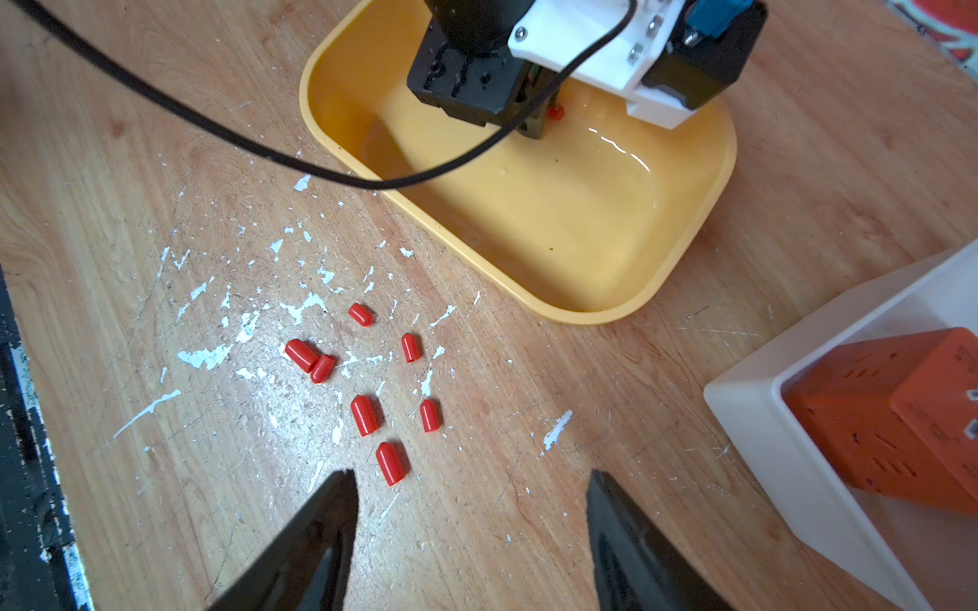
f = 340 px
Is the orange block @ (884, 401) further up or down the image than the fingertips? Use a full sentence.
In the image, the orange block @ (884, 401) appears further up.
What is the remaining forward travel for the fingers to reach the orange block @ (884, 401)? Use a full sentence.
Along where the gripper points, the separation between its tips and the orange block @ (884, 401) is 6.2 centimeters.
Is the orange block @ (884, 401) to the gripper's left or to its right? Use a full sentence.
The side of the gripper that the orange block @ (884, 401) is on is the right.
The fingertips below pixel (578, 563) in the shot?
No.
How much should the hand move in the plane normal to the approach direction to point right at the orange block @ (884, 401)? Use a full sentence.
To line the gripper up with the orange block @ (884, 401) in its own frame, it should move 18.9 centimeters right and 2.4 centimeters down.
